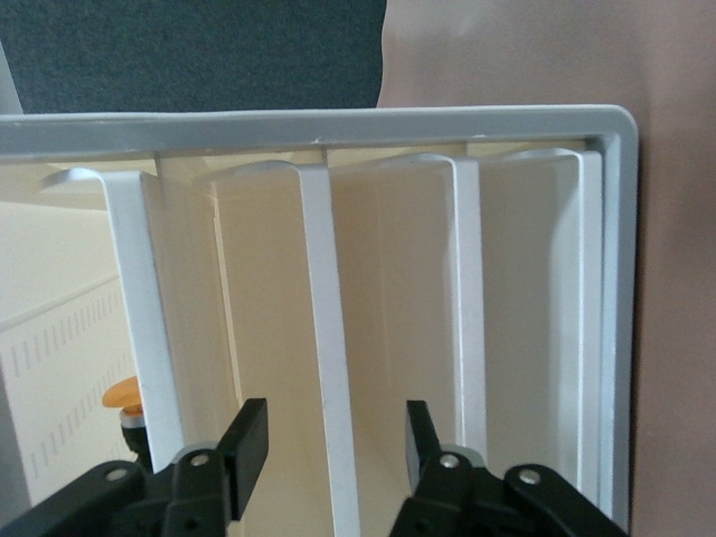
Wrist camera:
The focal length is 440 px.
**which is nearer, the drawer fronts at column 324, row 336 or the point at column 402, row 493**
The nearer one is the drawer fronts at column 324, row 336.

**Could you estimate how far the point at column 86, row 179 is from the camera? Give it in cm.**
15.0 centimetres from the camera.

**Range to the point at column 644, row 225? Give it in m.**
The depth is 0.209 metres.

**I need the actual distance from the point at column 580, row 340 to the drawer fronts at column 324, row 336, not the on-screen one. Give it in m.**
Roughly 0.137 metres.

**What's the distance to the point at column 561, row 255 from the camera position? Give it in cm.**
Its depth is about 22.4 centimetres.

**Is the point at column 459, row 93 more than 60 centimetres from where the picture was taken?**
No.

